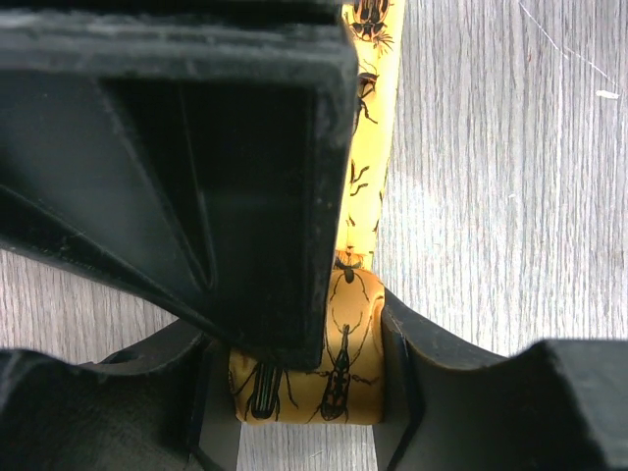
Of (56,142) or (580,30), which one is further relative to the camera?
(580,30)

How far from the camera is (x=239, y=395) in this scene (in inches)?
3.96

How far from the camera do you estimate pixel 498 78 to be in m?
0.148

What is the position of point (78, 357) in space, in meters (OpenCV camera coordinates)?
(-0.094, 0.048, 0.152)

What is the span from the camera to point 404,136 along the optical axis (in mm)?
148

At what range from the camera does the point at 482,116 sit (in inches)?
5.84

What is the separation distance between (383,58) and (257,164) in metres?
0.074

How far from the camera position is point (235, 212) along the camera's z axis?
57 mm

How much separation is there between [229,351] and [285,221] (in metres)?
0.057

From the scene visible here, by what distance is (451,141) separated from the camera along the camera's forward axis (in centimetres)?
14.9

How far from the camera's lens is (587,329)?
15.4 cm

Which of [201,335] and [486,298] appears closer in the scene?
[201,335]

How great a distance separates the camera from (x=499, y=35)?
147mm

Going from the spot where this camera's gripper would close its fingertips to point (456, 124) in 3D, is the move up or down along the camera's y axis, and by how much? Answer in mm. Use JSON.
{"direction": "up", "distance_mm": 62}

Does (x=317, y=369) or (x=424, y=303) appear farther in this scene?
(x=424, y=303)

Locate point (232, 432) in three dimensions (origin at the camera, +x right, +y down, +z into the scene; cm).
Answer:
(-2.3, 5.5, 10.7)

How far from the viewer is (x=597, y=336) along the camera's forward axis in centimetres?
15.4

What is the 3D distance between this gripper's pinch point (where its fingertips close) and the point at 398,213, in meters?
0.045

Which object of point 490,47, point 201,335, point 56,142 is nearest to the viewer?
point 56,142

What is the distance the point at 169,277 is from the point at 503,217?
0.131 meters

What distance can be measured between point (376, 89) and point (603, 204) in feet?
0.361

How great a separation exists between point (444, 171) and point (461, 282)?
0.145 feet

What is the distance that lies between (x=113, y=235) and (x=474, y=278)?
5.23 inches

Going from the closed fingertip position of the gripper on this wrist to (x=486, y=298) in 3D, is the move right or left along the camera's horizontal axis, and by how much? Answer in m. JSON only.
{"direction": "right", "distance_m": 0.072}

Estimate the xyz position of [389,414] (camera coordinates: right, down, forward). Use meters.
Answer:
(0.018, 0.044, 0.096)

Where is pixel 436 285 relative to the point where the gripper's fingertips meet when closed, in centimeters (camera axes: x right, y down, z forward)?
(5.1, 0.0, 0.3)

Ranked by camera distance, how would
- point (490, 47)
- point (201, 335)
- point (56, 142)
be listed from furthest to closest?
point (490, 47) → point (201, 335) → point (56, 142)
